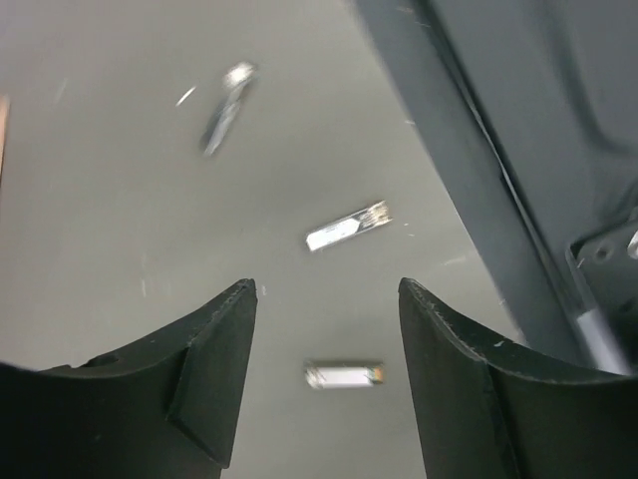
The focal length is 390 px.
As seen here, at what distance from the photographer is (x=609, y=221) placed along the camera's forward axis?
0.237 m

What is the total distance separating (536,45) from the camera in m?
0.221

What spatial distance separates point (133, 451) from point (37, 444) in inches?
0.84

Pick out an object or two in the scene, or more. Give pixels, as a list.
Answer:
- small clear plug (344,374)

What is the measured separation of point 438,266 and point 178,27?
0.754 ft

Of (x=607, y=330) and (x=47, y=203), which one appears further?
(x=47, y=203)

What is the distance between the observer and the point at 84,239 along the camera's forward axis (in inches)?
11.34

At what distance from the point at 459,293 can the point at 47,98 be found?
0.315 metres

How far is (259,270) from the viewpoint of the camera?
0.277 meters

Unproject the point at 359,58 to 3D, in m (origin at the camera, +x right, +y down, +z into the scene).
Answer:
(0.022, -0.112, 0.239)

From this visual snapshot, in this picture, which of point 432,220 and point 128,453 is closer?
point 128,453

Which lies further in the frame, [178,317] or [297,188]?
[178,317]

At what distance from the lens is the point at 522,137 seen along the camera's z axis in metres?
0.233

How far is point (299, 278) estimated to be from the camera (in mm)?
275

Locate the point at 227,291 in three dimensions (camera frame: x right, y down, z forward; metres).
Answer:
(-0.032, 0.017, 0.129)

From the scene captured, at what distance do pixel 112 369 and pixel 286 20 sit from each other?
23.5cm

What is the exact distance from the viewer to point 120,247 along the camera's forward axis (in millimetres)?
286

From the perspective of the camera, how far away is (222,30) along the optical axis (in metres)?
0.244
